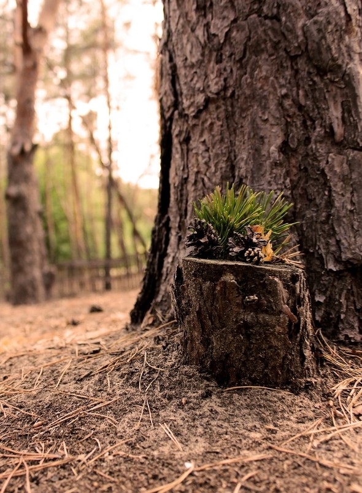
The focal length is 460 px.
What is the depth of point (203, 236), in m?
0.503
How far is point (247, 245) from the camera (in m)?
0.478
